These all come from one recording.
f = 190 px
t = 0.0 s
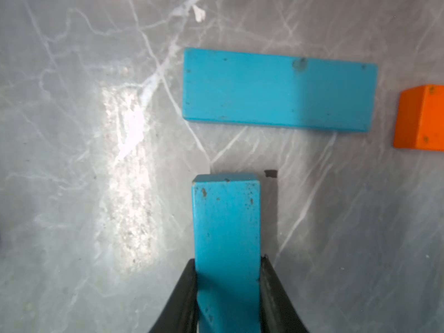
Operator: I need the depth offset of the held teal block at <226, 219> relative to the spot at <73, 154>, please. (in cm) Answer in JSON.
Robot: {"estimate_cm": -2.3}
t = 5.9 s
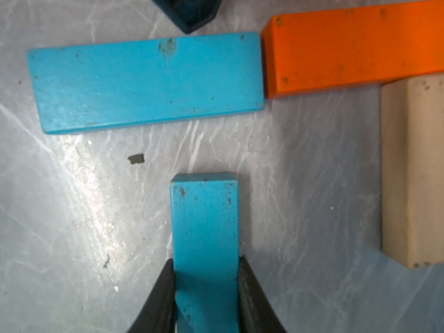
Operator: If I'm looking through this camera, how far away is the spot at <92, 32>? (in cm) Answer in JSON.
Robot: {"estimate_cm": 7.8}
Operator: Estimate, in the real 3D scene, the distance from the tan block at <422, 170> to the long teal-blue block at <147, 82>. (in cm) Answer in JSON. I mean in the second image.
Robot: {"estimate_cm": 13.2}
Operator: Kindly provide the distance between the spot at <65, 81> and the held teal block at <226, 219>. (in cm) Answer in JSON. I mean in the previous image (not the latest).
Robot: {"estimate_cm": 10.5}
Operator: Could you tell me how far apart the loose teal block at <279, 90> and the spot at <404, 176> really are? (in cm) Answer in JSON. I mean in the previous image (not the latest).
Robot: {"estimate_cm": 8.8}
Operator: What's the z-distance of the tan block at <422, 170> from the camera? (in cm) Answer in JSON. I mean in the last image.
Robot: {"estimate_cm": 9.7}
